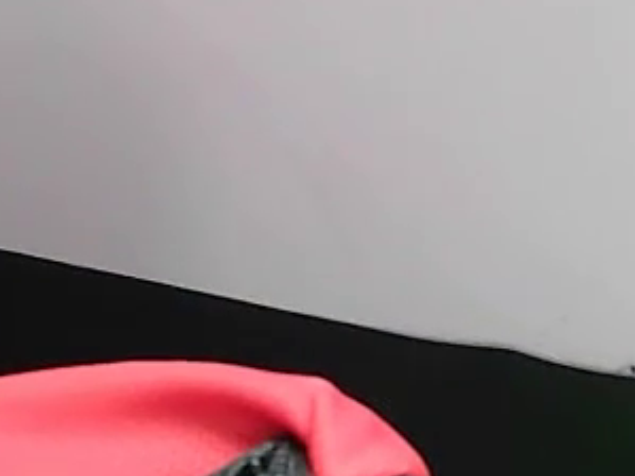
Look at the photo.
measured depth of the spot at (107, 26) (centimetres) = 29.6
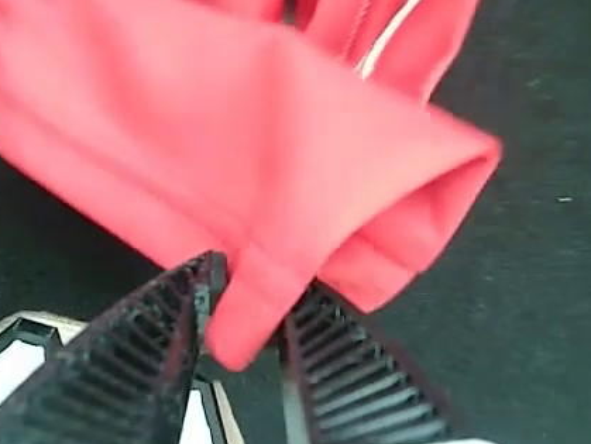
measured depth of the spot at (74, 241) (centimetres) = 20.0
